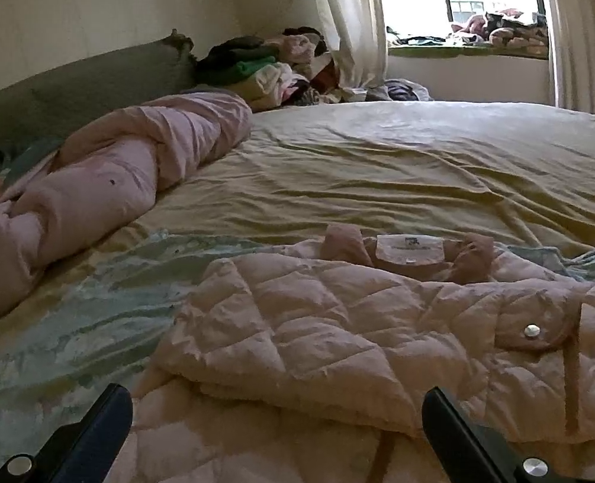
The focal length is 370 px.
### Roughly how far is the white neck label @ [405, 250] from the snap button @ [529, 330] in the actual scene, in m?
Approximately 0.229m

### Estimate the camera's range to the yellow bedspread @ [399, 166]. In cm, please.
Approximately 86.7cm

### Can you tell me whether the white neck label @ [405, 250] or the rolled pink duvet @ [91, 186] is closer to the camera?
The white neck label

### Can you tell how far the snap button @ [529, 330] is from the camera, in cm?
Approximately 27.0cm

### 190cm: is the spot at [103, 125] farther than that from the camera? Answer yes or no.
No

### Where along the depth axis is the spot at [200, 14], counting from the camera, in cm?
Approximately 232.0cm

